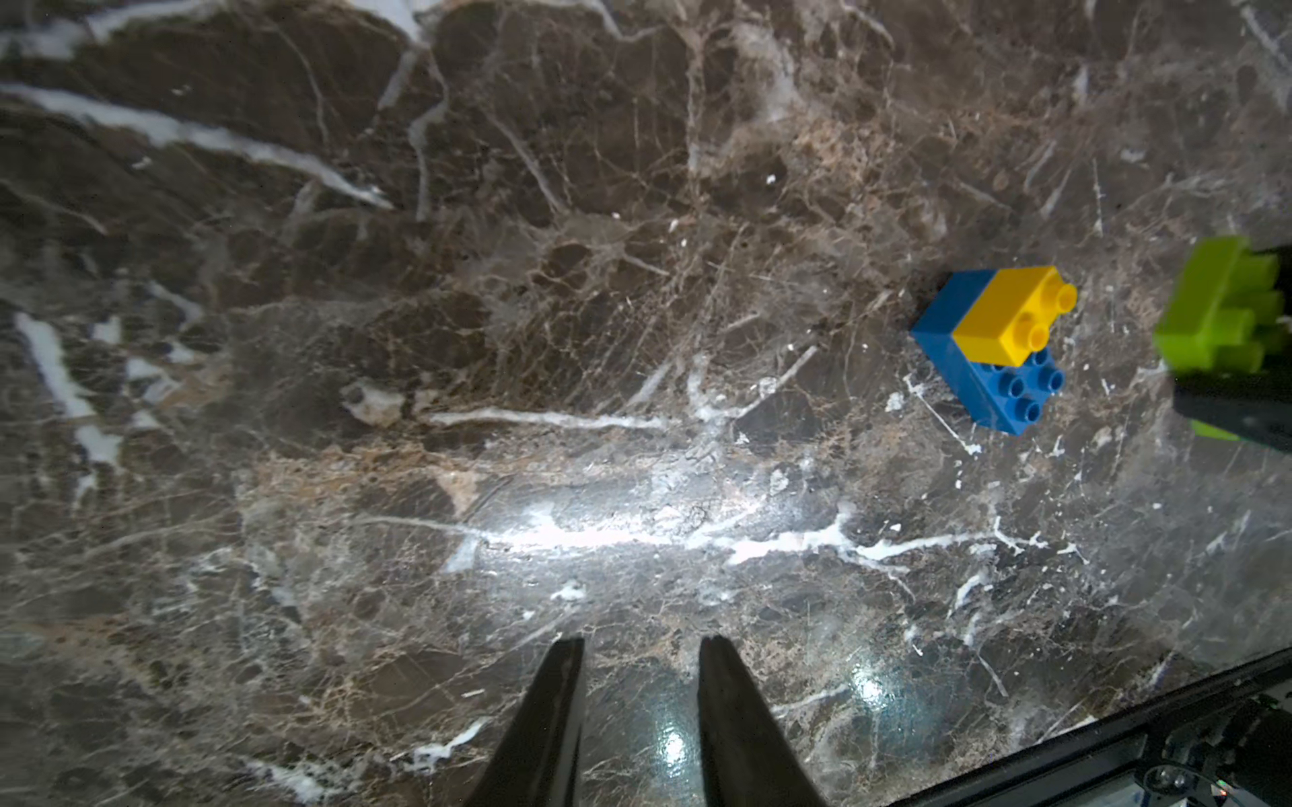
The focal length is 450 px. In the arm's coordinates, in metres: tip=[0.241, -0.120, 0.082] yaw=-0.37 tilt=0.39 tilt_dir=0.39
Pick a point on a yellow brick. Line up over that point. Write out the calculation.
Yellow brick: at (1002, 331)
Spot straight below the gripper: (580, 508)
Error right in the picture ≈ 0.144 m
Error up in the picture ≈ 0.060 m
Picture right, in the arm's axes = (cos(yaw), sin(yaw)) = (cos(-0.37), sin(-0.37)) = (0.932, -0.362)
Picture up, in the arm's axes = (-sin(yaw), cos(yaw)) = (0.362, 0.932)
Move = error right * picture right + error up * picture up = 0.144 * (0.932, -0.362) + 0.060 * (0.362, 0.932) = (0.156, 0.004) m
Target = tip + move = (0.241, -0.120) + (0.156, 0.004) = (0.397, -0.116) m
Length of the move = sqrt(0.156^2 + 0.004^2) = 0.156 m
Already lined up (within 0.02 m)? 0.156 >= 0.02, so no
